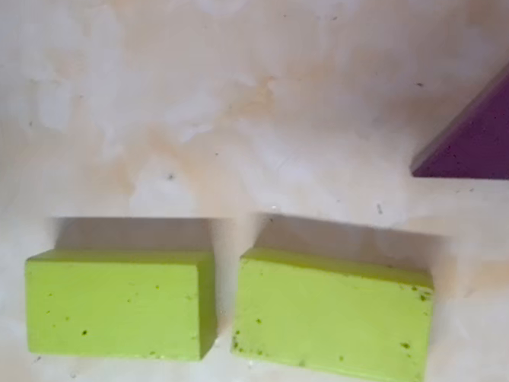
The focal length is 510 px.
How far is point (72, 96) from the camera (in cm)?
18.0
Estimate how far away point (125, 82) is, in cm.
17.7
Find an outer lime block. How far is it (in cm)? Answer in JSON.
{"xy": [323, 313], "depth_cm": 15.5}
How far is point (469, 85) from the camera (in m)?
0.16
